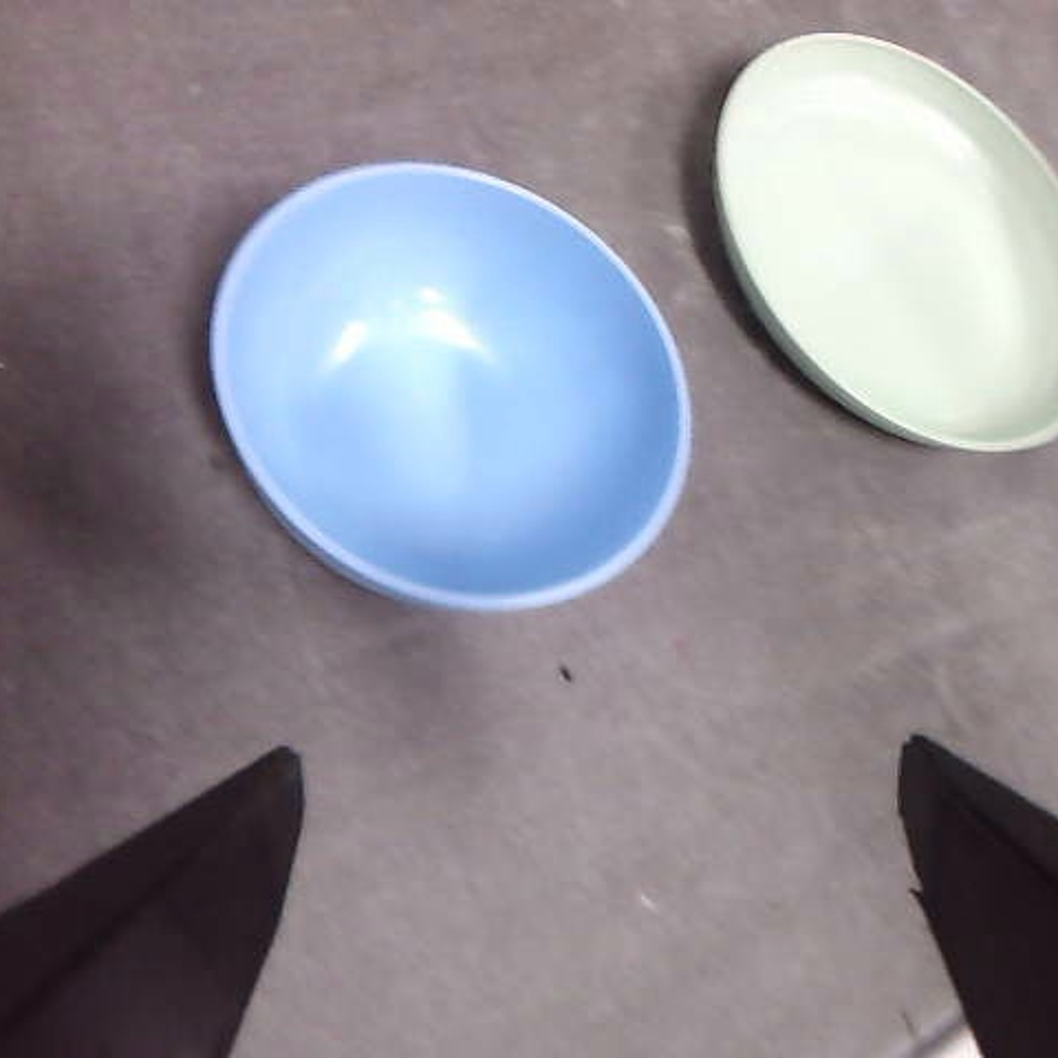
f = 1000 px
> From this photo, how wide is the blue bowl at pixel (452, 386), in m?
0.137 m
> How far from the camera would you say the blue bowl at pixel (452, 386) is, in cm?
33.0 cm
